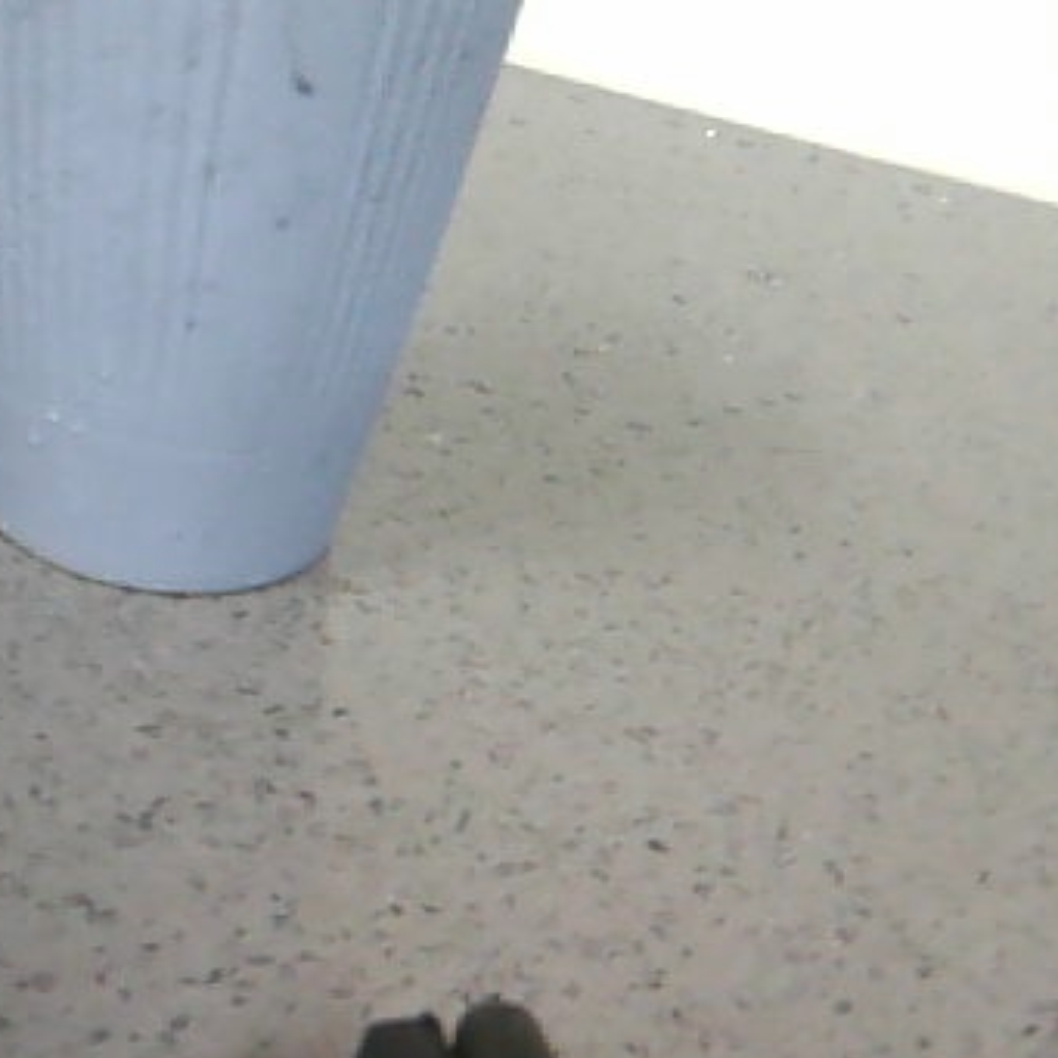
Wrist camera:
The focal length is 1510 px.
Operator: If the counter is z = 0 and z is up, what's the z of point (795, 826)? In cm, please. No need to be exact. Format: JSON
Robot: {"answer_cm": 0}
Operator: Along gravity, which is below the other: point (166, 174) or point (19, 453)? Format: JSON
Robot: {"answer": "point (19, 453)"}
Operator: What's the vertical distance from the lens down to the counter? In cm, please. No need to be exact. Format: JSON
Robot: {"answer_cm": 12}
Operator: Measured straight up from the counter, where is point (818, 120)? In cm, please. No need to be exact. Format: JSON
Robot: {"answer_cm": 0}
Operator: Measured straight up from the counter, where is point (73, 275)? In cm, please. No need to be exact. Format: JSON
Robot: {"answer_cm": 5}
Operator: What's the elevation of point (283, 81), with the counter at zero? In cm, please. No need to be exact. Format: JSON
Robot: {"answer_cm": 7}
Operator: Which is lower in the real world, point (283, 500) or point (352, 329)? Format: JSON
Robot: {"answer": "point (283, 500)"}
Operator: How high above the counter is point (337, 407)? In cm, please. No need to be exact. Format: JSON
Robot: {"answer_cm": 3}
